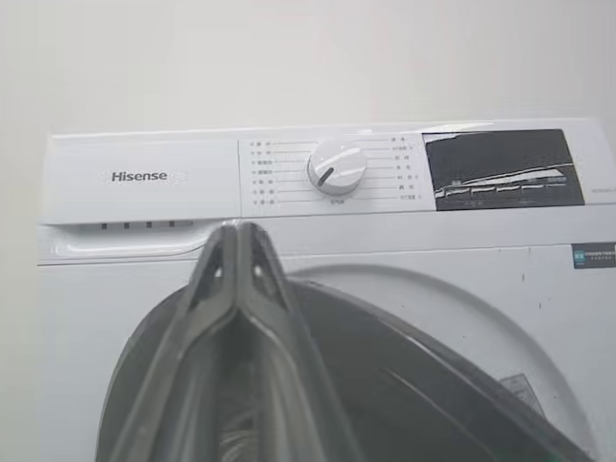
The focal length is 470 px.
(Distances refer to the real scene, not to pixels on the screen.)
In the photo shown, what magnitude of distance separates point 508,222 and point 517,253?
0.03 metres

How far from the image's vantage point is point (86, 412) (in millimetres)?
412

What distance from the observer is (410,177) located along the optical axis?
501 millimetres

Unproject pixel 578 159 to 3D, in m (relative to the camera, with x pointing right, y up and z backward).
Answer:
(0.287, 0.078, -0.535)

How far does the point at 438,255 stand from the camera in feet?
1.61

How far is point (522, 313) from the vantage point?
0.50 m

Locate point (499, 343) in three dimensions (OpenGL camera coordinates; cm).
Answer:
(19.0, -11.3, -50.3)

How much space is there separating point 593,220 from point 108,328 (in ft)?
1.65

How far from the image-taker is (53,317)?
1.358ft

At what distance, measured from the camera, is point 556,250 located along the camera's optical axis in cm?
51.3

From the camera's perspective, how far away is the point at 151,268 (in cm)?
44.0

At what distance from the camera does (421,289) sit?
495 mm

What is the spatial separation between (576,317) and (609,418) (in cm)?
10.3

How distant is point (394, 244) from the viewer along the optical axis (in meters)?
0.48

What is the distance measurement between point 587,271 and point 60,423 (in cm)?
53.7

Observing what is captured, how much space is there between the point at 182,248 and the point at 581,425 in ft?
1.41

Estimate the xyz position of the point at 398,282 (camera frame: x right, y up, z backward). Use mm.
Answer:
(89, -52, -491)

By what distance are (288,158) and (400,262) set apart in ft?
0.50
